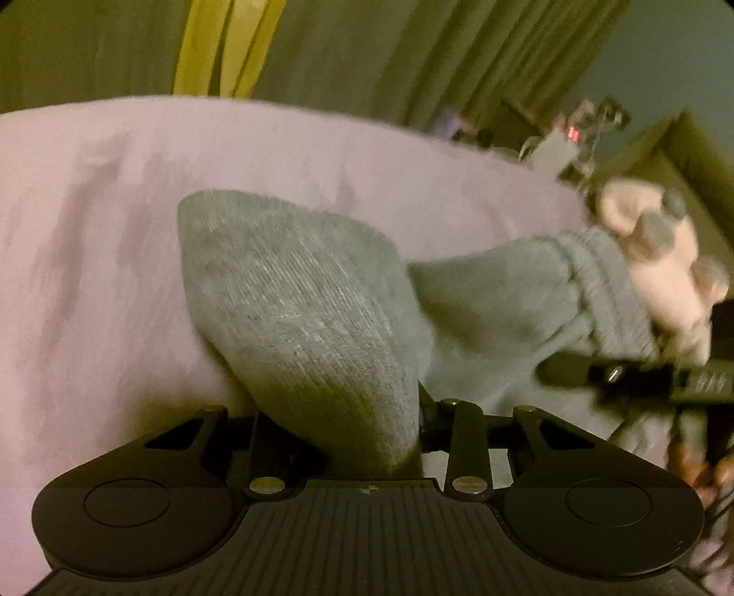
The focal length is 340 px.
The photo places the pink bed sheet at column 91, row 257 at a depth of 177 millimetres.
The yellow strip at column 202, row 47 has a depth from the camera of 714 millimetres.
Between pixel column 121, row 278 and pixel column 305, row 421, the lens is nearest to pixel column 305, row 421.
The additional distance from the camera to pixel column 607, row 155, beyond pixel column 95, row 298, is 1062 millimetres.
In camera coordinates, pixel column 277, row 178 has a depth of 301 millimetres.
In this photo, of pixel column 267, row 170 and pixel column 641, row 262, the one closer to the camera is pixel column 267, row 170.
The distance from the yellow strip at column 202, row 47 to the pink bed sheet at column 91, row 257 is 955 millimetres.
The direct distance between pixel column 121, row 278 and pixel column 277, row 178 works out to 174 millimetres.
